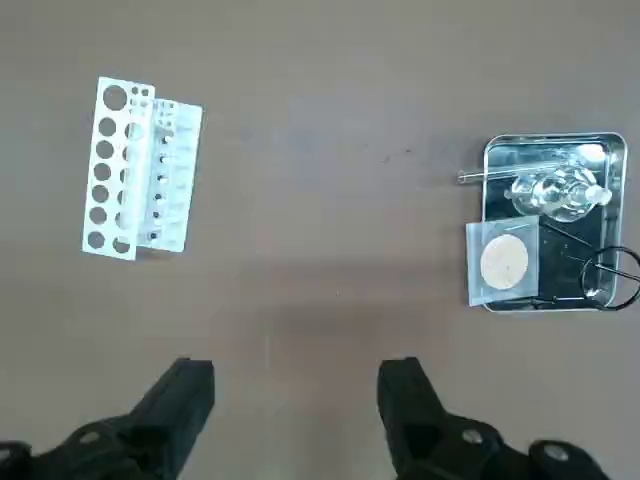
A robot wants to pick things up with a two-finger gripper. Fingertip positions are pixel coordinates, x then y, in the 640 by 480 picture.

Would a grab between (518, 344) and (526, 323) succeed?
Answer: No

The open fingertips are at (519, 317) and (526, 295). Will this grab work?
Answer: Yes

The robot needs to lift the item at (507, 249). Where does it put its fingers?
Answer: [[514, 317], [523, 295]]

